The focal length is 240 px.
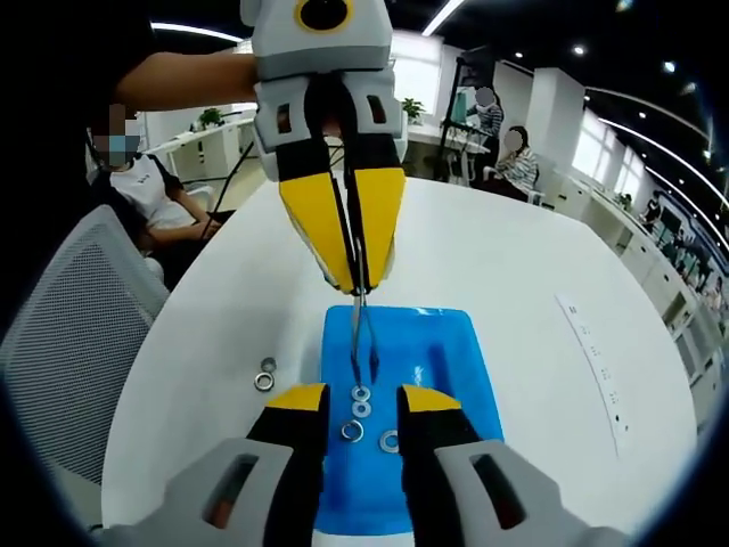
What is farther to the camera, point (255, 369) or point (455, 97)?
point (455, 97)

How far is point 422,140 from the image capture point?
179.8 cm

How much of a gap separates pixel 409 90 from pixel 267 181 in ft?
12.681

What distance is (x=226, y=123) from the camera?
2.799m

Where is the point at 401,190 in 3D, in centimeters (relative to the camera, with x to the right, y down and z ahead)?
(1.4, -3.4, 9.0)

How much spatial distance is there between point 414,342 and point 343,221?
166 mm

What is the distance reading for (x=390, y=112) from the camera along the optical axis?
0.328 feet

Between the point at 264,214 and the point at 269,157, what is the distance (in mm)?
353

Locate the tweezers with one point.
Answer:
(354,362)

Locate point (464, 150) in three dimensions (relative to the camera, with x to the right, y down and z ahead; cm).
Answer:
(86.2, -112.8, 180.0)

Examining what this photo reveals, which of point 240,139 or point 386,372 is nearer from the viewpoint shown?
point 386,372

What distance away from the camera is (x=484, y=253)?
1.238 ft

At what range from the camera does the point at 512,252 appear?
393 mm

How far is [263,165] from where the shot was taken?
0.307ft

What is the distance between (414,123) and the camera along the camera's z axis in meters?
2.526

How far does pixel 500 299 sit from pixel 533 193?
6.219ft

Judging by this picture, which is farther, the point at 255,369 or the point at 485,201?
the point at 485,201

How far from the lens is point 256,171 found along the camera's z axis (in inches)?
114.95
